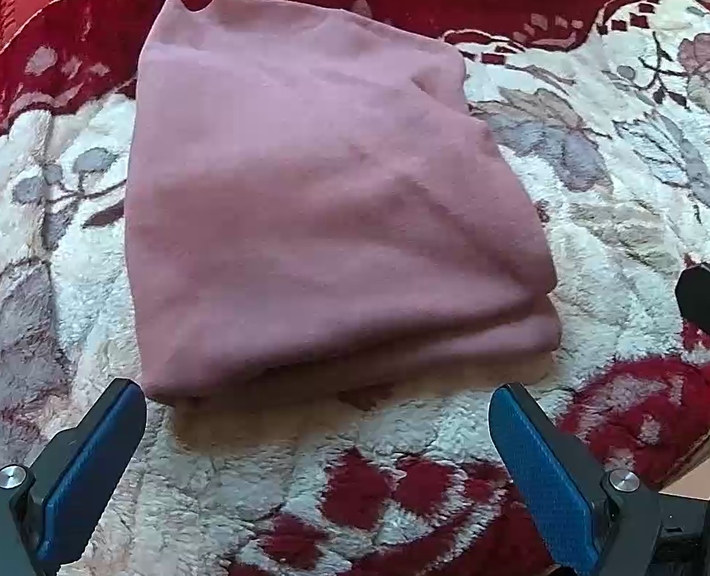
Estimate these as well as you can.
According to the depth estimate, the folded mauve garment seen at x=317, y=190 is 197 millimetres from the camera.
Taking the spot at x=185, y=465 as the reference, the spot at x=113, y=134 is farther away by 84 millimetres.
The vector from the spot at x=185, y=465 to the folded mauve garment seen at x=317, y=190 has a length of 132 millimetres.
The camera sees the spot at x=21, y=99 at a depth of 227 millimetres.
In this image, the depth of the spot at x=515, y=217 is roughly 197 millimetres.
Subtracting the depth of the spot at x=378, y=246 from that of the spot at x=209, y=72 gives 36 millimetres.
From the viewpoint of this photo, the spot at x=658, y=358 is 212 millimetres away.
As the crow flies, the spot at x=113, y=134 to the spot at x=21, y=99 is 87 millimetres.
